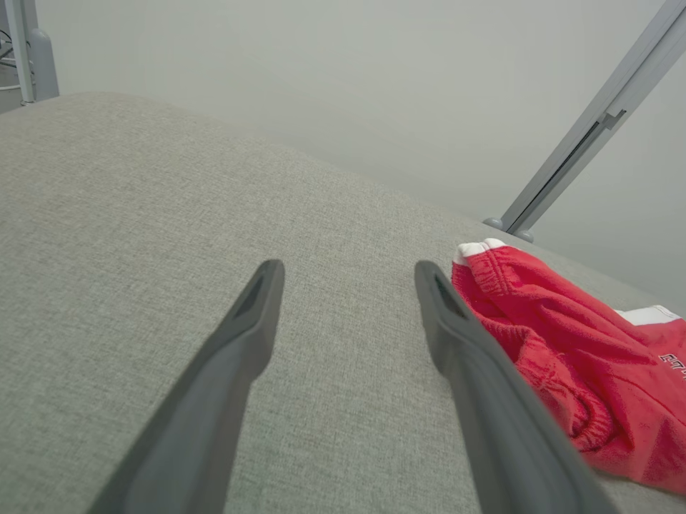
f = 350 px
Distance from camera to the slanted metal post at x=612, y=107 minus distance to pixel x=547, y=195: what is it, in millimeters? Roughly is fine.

-120 mm

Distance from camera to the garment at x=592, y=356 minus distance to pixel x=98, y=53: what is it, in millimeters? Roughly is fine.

-489 mm

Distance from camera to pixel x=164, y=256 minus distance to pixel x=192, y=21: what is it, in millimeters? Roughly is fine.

-380 mm

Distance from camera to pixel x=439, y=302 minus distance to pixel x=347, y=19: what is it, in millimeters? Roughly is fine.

-457 mm

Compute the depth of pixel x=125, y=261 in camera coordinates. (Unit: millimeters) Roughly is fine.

211 mm

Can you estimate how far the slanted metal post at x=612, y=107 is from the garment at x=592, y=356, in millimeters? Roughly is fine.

538 mm

